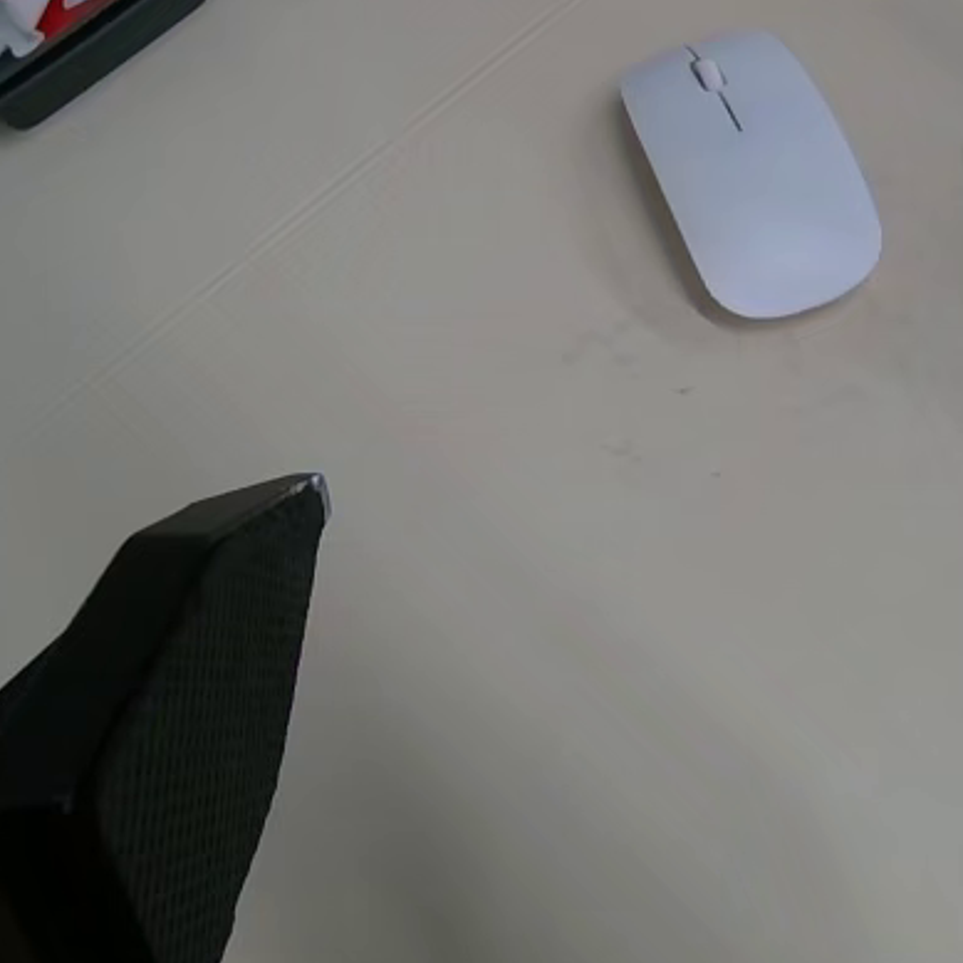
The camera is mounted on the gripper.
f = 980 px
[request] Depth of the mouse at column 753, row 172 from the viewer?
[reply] 0.292 metres
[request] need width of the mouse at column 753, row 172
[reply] 0.056 metres
